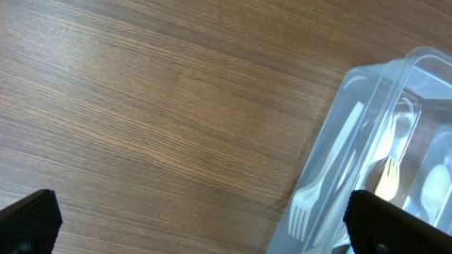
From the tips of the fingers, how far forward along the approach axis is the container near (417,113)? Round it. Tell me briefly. The axial distance from the jaws to the container near (417,113) is 0.25 meters.
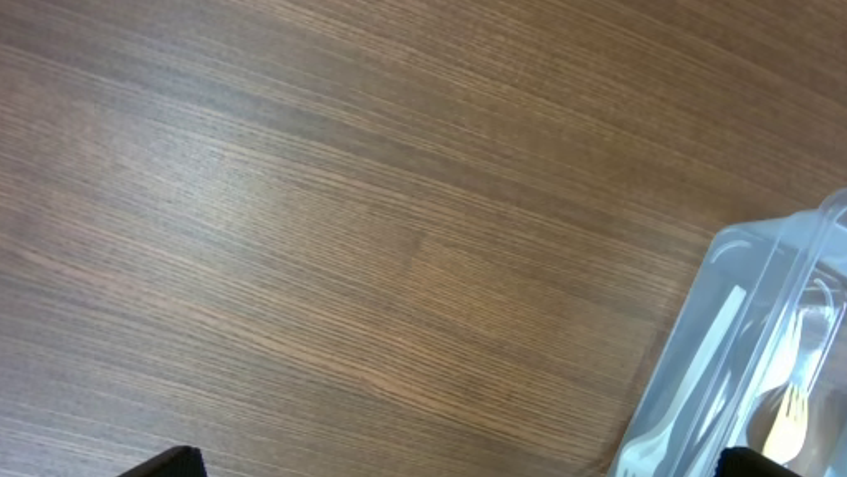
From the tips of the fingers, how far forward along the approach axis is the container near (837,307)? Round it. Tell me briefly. The axial distance from the jaws to the container near (837,307) is 0.25 meters.
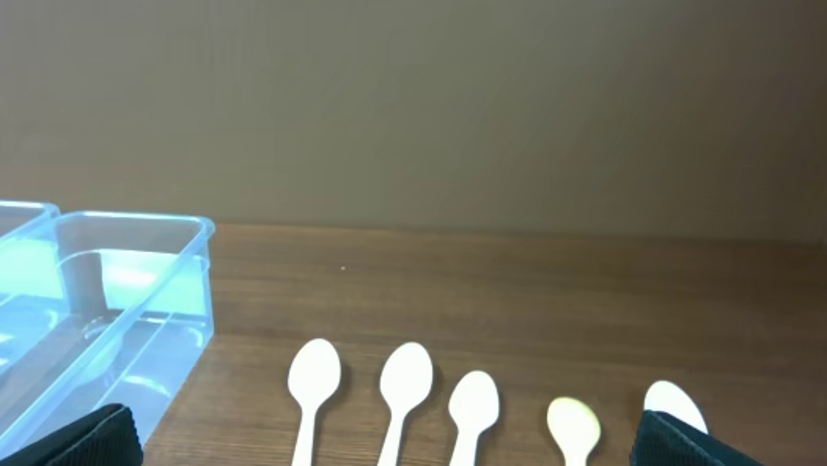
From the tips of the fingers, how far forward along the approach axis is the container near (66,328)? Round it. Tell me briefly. The axial distance from the jaws to the container near (66,328) is 0.29 meters.
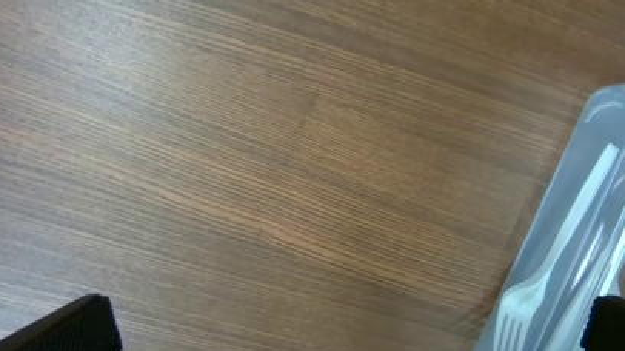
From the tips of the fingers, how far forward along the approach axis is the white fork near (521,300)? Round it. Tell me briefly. The axial distance from the jaws to the white fork near (521,300) is 0.19 meters.
